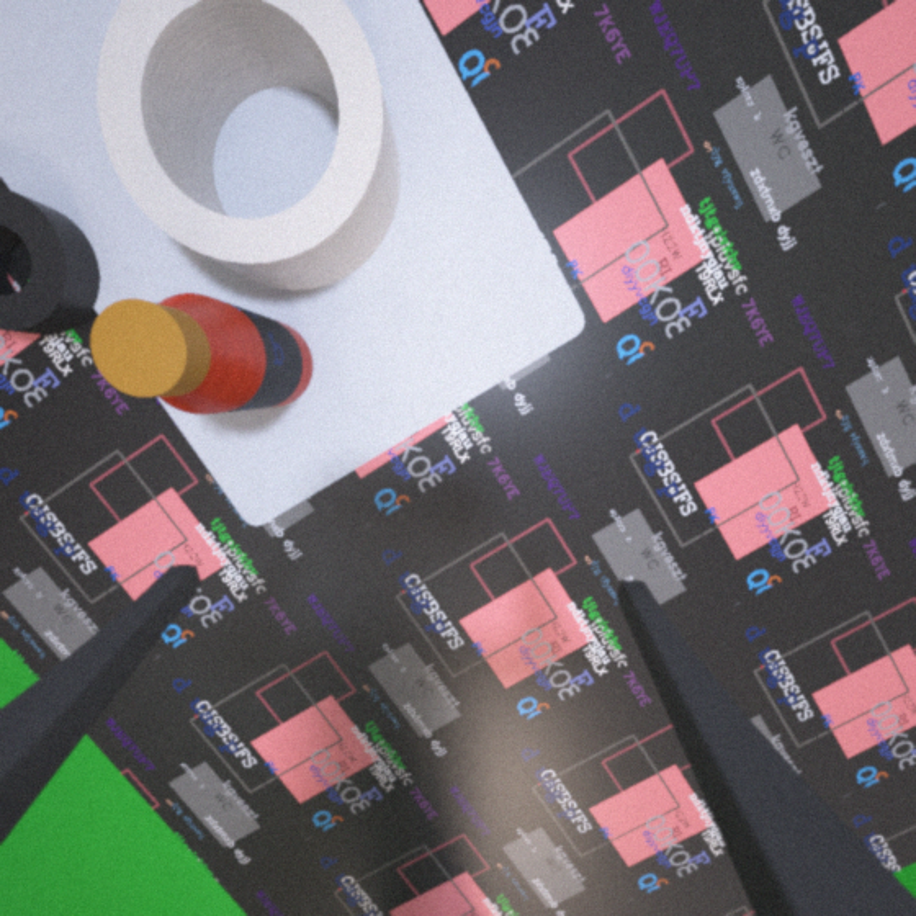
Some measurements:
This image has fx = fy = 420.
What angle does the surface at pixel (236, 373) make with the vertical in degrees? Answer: 27°
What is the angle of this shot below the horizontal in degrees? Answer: 80°
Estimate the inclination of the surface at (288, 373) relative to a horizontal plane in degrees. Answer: 90°
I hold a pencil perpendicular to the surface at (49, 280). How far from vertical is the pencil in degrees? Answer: 0°
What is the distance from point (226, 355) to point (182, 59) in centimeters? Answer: 12.8 cm
